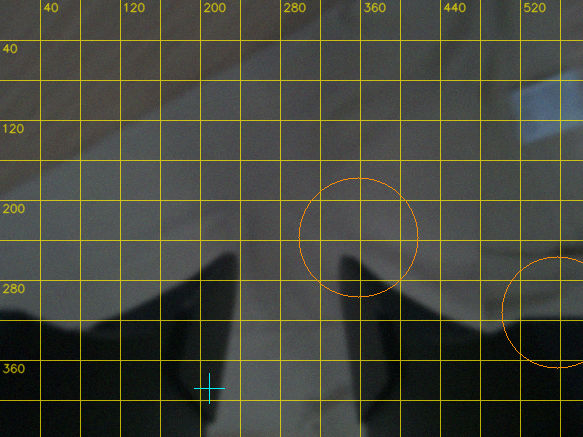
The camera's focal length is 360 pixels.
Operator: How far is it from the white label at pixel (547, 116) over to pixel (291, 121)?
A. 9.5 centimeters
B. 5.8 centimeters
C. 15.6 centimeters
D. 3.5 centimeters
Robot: C
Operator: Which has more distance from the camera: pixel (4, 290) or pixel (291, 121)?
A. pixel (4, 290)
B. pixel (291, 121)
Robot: A
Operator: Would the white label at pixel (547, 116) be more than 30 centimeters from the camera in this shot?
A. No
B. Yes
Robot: A
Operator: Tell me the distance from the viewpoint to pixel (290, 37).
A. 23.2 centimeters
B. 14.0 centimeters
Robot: A
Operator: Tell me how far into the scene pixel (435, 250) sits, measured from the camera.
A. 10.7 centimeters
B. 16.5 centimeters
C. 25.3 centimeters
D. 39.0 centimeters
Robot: C
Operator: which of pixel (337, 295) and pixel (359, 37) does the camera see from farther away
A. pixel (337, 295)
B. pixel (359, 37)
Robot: A
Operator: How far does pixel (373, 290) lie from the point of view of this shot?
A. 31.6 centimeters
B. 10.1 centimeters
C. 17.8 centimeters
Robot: B
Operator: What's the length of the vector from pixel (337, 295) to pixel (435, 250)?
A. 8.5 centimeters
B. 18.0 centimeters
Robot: A
